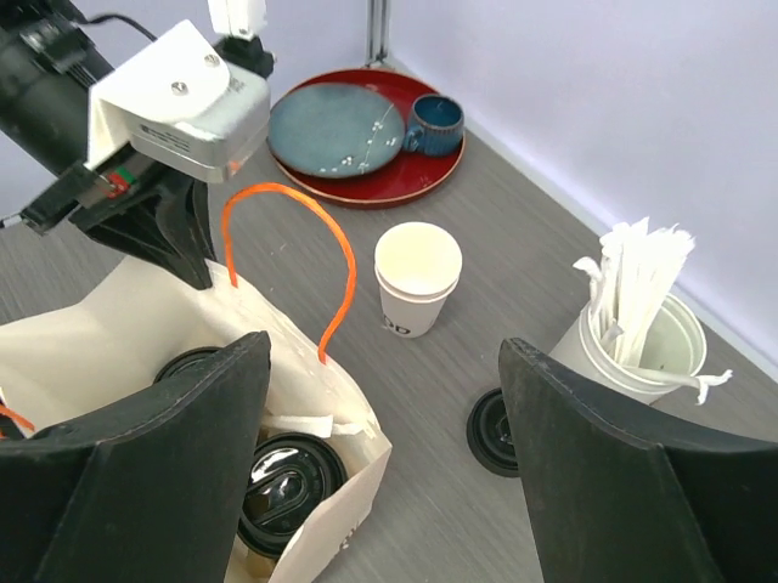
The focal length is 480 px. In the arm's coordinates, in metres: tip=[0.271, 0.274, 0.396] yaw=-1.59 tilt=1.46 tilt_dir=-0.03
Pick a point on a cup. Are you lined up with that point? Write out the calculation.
Cup: at (417, 254)
Going straight down, the gripper lands at: (368, 467)
Offset right in the picture ≈ 0.046 m
Offset up in the picture ≈ 0.231 m
Picture right, in the arm's axes = (cos(yaw), sin(yaw)) = (cos(-1.59), sin(-1.59)) = (-0.019, -1.000)
Picture up, in the arm's axes = (-sin(yaw), cos(yaw)) = (1.000, -0.019)
Move = offset right × picture right + offset up × picture up = 0.046 × (-0.019, -1.000) + 0.231 × (1.000, -0.019) = (0.230, -0.050) m
New position = tip + move = (0.271, 0.274) + (0.230, -0.050) = (0.501, 0.224) m
Distance to move = √(0.230² + (-0.050)²) = 0.235 m
Lined up (within 0.02 m)? 0.235 ≥ 0.02, so no
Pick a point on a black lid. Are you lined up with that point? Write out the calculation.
Black lid: at (490, 442)
Going straight down, the gripper lands at: (368, 467)
Offset right in the picture ≈ 0.125 m
Offset up in the picture ≈ 0.069 m
Picture right, in the arm's axes = (cos(yaw), sin(yaw)) = (cos(-1.59), sin(-1.59)) = (-0.019, -1.000)
Picture up, in the arm's axes = (-sin(yaw), cos(yaw)) = (1.000, -0.019)
Move = offset right × picture right + offset up × picture up = 0.125 × (-0.019, -1.000) + 0.069 × (1.000, -0.019) = (0.067, -0.126) m
New position = tip + move = (0.271, 0.274) + (0.067, -0.126) = (0.338, 0.148) m
Distance to move = √(0.067² + (-0.126)²) = 0.143 m
Lined up (within 0.02 m)? 0.143 ≥ 0.02, so no
